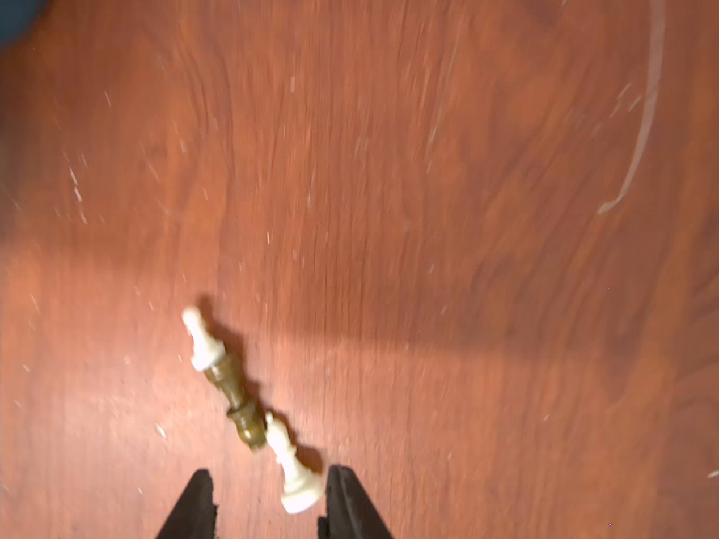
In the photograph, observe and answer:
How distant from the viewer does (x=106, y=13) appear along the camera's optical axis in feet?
0.494

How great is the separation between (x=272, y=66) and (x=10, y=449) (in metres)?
0.213

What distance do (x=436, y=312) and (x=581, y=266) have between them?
0.059 metres

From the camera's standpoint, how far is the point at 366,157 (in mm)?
166

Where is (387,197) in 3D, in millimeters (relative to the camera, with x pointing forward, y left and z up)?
(168, -10, 28)

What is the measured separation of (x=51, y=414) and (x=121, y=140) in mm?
128

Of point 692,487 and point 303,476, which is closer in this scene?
point 303,476

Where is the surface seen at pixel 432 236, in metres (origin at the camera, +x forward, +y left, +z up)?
(0.171, -0.028, 0.013)

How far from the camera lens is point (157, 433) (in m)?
0.164

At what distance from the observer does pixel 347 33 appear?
6.38 inches

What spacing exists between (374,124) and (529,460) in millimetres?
150

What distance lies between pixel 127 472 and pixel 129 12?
19.8 cm

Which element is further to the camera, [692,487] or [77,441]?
[692,487]

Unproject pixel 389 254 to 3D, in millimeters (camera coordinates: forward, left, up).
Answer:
(170, -11, 6)

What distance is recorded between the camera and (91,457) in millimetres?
161

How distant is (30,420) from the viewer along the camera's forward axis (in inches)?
6.18

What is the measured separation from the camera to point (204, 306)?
0.534 ft

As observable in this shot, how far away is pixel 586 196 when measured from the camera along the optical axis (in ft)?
0.579

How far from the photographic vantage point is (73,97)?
151 millimetres

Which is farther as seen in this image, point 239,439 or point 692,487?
point 692,487

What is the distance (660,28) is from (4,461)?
33.7cm
